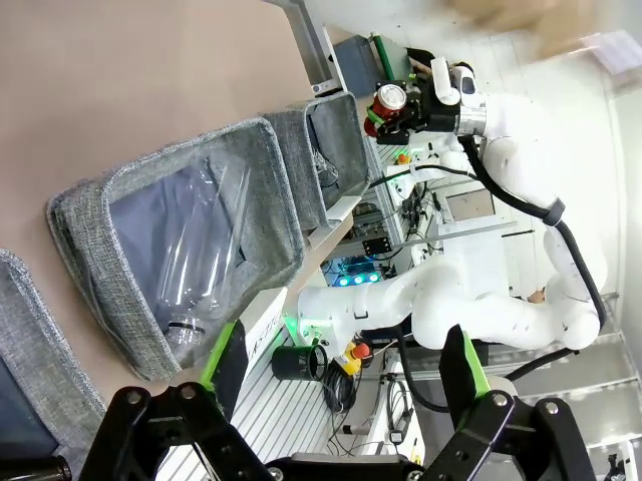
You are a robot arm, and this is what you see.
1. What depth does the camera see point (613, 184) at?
Maybe 2.73 m.
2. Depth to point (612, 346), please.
That's 2.74 m.
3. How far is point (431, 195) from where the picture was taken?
Close to 2.72 m.
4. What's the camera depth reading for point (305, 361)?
0.78 m or so.
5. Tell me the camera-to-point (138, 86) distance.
I'd say 0.40 m.
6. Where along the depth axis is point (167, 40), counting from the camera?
The depth is 0.44 m.
